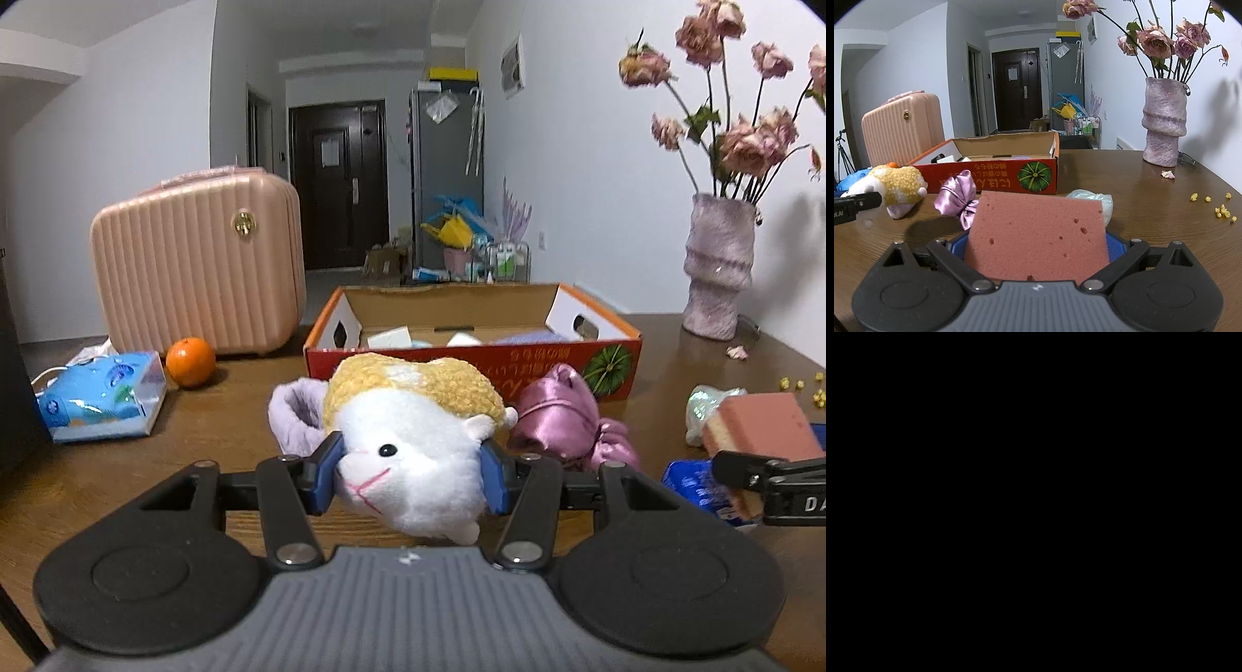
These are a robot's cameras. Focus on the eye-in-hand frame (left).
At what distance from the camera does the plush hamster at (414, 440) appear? 0.133 m
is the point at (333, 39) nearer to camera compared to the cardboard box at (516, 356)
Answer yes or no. no
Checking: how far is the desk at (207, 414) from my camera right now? 0.361 m
